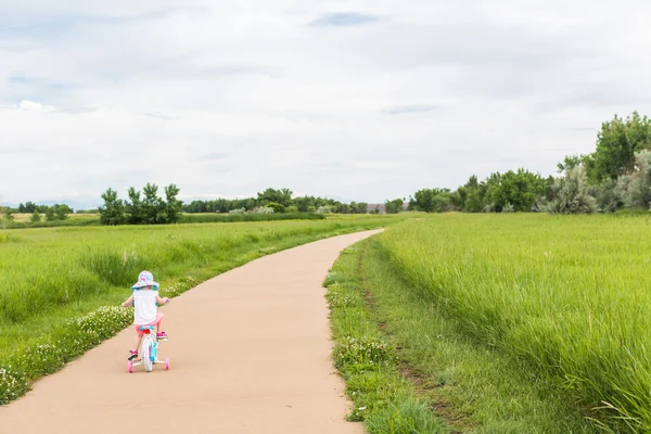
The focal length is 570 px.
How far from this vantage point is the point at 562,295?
26.7 ft

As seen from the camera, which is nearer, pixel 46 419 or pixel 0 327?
pixel 46 419

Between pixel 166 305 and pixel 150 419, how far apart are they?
7.14 m

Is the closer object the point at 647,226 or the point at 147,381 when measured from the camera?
the point at 147,381

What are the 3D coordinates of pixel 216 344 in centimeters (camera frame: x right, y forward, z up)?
(-168, 882, -197)

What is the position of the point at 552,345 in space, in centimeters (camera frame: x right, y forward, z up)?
(242, 609, -137)

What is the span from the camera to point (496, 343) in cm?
763

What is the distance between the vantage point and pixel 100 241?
2388 centimetres

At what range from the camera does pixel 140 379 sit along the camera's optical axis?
7145 millimetres

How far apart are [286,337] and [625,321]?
5034mm

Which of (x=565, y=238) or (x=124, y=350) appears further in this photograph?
(x=565, y=238)

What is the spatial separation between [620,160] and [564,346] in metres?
61.1

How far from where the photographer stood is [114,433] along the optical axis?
531cm

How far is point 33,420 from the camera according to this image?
5719 millimetres

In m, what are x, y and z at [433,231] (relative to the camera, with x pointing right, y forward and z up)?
(5.23, 27.72, -0.71)

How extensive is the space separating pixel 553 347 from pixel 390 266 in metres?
12.3

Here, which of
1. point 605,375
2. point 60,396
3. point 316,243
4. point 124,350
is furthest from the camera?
point 316,243

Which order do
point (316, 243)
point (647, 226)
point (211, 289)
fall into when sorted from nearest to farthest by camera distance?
point (211, 289)
point (647, 226)
point (316, 243)

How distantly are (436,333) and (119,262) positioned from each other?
10.1 m

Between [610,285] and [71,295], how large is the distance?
10501 mm

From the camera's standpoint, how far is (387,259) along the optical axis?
21.0 metres

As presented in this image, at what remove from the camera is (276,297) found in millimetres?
13320

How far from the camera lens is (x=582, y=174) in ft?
168
